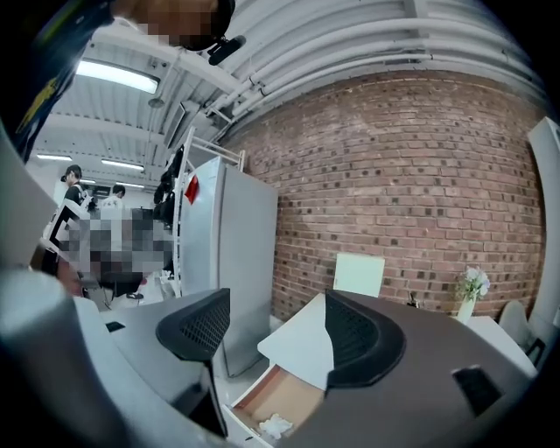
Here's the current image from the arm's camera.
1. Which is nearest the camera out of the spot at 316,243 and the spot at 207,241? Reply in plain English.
Looks like the spot at 207,241.
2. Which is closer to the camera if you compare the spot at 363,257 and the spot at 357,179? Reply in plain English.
the spot at 363,257
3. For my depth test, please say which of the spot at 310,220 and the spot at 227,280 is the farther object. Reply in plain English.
the spot at 310,220
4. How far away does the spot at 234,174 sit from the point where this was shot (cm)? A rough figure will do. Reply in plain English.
That's 67 centimeters.
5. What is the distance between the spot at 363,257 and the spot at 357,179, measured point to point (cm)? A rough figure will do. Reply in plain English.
About 48 centimeters apart.
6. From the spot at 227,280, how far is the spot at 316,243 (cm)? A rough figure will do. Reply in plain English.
roughly 60 centimeters
